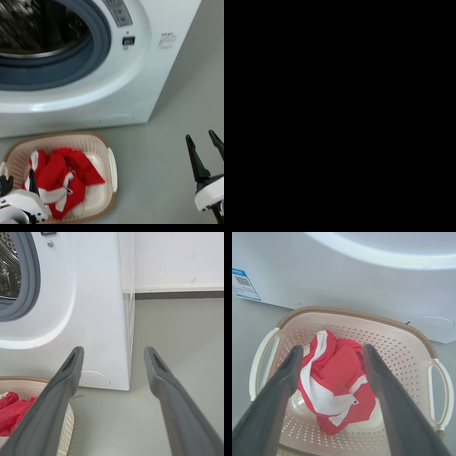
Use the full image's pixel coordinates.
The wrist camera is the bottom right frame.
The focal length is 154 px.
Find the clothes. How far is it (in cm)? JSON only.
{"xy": [334, 384], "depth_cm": 24.8}
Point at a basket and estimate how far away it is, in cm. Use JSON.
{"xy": [418, 341], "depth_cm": 29.8}
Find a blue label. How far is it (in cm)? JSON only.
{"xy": [236, 281], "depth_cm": 34.3}
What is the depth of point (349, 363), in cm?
29.0
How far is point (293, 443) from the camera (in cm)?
22.9
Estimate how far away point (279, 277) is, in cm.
30.3
